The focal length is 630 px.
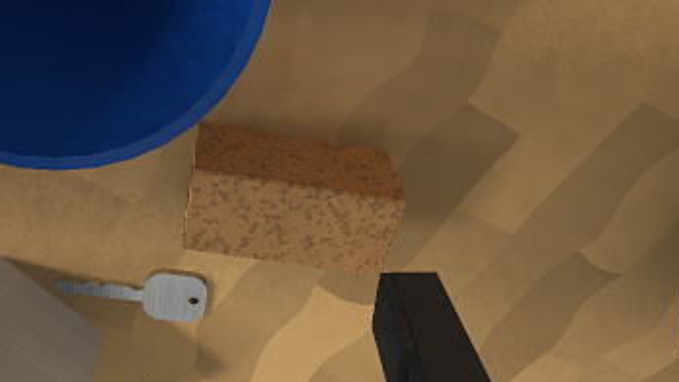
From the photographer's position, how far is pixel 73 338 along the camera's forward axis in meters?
0.229

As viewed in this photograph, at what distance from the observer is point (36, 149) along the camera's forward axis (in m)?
0.118

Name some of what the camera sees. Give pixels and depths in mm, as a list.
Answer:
- key (155, 295): 234 mm
- box (291, 199): 183 mm

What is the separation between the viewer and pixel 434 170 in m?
0.222

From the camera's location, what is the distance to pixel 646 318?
0.275 metres

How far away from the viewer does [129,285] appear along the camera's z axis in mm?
232

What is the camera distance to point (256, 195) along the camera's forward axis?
0.181 metres
